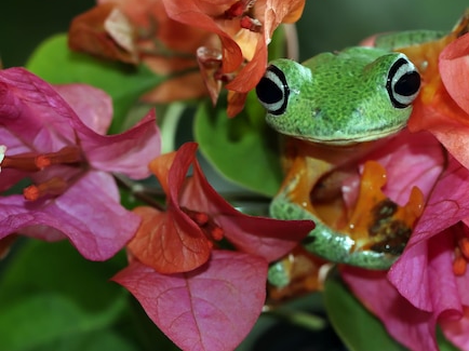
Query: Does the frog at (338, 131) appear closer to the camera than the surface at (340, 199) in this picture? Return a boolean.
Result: True
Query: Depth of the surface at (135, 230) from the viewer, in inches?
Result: 7.9 inches.
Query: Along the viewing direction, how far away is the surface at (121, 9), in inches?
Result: 9.1 inches.
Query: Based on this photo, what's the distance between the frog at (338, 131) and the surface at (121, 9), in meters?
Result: 0.064 meters.
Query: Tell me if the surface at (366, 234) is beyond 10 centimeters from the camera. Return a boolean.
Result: True
